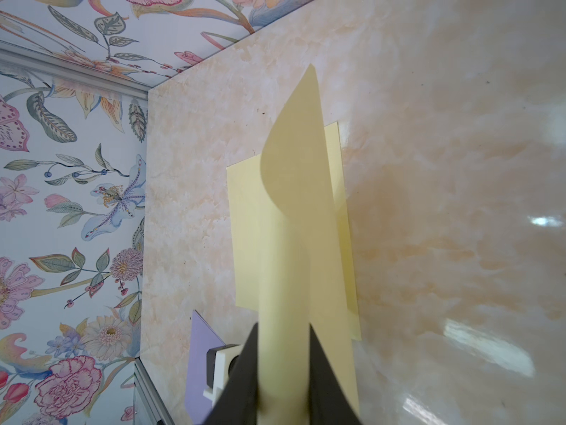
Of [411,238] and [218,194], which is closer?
[411,238]

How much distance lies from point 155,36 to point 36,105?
35.9 centimetres

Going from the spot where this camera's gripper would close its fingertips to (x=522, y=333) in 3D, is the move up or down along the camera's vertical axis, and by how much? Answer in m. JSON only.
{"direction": "down", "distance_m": 0.022}

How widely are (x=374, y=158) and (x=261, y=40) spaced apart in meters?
0.223

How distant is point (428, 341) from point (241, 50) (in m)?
0.387

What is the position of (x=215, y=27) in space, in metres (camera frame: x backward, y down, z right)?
(-0.326, -0.242, -0.094)

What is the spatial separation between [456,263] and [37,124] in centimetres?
76.7

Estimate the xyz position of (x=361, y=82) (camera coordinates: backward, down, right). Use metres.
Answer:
(-0.217, -0.113, 0.073)

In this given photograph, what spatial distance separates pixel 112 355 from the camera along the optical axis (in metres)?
0.693

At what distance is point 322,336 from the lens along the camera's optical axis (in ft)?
0.428

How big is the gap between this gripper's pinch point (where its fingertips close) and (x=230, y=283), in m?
0.290

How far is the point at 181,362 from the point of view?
1.647ft

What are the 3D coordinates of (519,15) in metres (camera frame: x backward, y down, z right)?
(-0.145, -0.115, 0.149)

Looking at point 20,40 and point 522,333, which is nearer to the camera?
point 522,333

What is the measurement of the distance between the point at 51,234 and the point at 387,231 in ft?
2.374

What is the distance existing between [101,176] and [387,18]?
2.256 ft

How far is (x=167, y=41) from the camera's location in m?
0.378

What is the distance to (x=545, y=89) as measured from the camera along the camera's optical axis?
139 millimetres

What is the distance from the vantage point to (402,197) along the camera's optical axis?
0.196 meters

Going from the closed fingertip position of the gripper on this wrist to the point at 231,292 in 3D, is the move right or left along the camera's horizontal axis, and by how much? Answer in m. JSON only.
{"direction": "left", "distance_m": 0.081}

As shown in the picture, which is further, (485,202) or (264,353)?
(485,202)

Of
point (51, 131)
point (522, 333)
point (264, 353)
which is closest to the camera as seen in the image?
point (264, 353)

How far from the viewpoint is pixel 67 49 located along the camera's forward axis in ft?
1.462

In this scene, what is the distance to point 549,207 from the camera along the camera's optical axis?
0.140 metres

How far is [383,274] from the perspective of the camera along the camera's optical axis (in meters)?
0.208

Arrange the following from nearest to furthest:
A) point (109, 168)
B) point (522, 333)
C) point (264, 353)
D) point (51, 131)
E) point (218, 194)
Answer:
point (264, 353) → point (522, 333) → point (218, 194) → point (51, 131) → point (109, 168)

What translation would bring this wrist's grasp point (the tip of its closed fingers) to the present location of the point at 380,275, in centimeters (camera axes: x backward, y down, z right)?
(-11.3, 0.4, 8.5)
